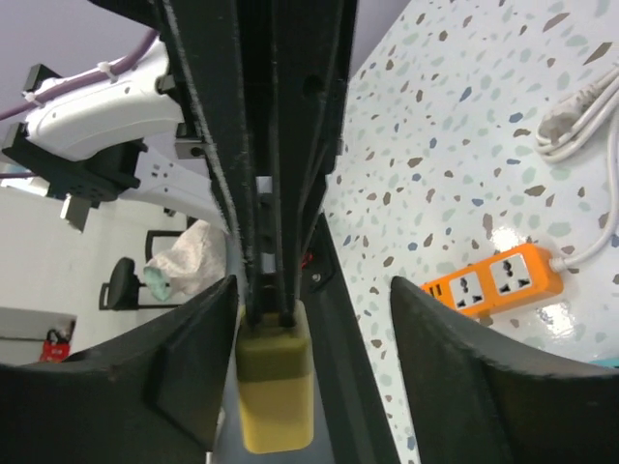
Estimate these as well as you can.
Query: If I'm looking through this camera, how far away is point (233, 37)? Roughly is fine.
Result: roughly 12 cm
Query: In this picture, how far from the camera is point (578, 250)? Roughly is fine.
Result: roughly 35 cm
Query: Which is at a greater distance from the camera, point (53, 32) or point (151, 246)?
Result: point (151, 246)
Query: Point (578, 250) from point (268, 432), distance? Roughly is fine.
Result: roughly 34 cm
